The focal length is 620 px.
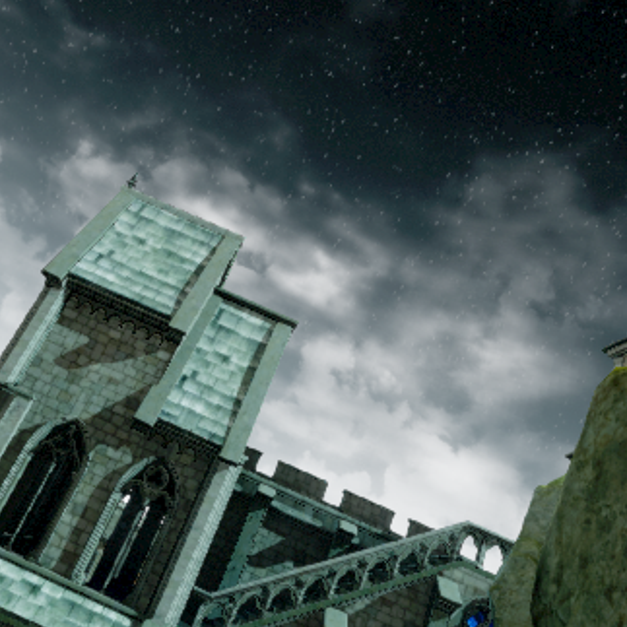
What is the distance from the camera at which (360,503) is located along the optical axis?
28.0m

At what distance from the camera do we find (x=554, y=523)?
5309mm

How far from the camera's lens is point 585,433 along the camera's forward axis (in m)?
5.36

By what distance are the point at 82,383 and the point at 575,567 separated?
18.6 m

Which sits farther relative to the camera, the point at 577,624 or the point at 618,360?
the point at 618,360

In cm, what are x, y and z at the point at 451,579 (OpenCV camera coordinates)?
(443, 874, 2153)

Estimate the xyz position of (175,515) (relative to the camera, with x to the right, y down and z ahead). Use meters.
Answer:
(-4.48, 6.35, 19.80)

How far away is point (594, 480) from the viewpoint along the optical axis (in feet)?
16.5

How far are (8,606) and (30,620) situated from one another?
0.73 metres

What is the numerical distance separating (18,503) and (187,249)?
1136 centimetres

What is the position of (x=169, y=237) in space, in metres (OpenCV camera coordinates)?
(-5.90, -3.11, 24.53)

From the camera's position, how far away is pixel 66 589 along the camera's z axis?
18430 mm

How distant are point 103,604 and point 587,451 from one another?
17.4 m

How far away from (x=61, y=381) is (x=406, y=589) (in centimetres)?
1342

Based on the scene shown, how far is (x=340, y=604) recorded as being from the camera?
2066cm

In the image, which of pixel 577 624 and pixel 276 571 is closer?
pixel 577 624

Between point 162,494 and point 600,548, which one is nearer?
point 600,548

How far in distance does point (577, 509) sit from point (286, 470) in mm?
23555

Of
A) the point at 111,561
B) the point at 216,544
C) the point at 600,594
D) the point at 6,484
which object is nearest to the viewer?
the point at 600,594

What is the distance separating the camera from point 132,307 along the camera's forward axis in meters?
21.5

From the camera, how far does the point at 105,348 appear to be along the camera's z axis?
21.2m

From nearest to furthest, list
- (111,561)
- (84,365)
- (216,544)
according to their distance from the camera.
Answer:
(84,365) → (216,544) → (111,561)

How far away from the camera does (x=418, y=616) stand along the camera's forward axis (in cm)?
2110
